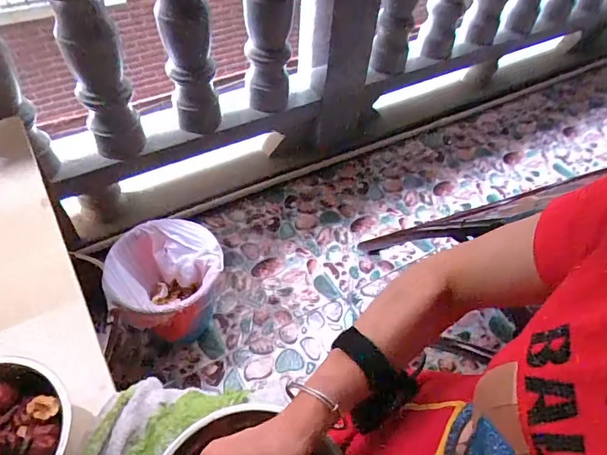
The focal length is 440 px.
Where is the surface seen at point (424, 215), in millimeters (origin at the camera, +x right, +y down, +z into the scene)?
(342, -33, 1256)

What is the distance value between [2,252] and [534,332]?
109.7cm

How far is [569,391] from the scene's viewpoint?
236mm

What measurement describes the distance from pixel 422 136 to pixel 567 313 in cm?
133.3

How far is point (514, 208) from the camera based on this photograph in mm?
837

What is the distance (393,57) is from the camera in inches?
54.14

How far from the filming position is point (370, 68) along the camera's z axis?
4.469 ft

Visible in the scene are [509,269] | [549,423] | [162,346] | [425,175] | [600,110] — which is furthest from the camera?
[600,110]

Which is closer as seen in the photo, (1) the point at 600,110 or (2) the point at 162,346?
(2) the point at 162,346

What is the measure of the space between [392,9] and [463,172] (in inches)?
21.17

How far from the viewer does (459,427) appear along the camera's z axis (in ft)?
1.161

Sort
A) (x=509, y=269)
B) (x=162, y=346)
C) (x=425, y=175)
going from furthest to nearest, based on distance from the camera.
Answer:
1. (x=425, y=175)
2. (x=162, y=346)
3. (x=509, y=269)

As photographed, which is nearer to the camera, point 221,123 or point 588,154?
point 221,123

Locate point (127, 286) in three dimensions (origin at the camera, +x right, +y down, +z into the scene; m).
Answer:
(-0.322, 0.108, 0.813)

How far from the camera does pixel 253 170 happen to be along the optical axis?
1371mm

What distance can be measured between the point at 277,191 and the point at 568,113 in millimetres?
1275

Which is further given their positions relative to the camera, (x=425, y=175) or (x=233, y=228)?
(x=425, y=175)

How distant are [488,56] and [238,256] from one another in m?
1.179

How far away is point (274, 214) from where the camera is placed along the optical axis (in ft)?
4.030

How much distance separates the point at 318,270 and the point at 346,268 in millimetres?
72

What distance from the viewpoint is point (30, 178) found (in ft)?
3.034

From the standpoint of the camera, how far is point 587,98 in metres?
1.866

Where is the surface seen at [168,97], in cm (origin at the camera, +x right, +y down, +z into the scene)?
(-30.9, -29.8, 102.0)
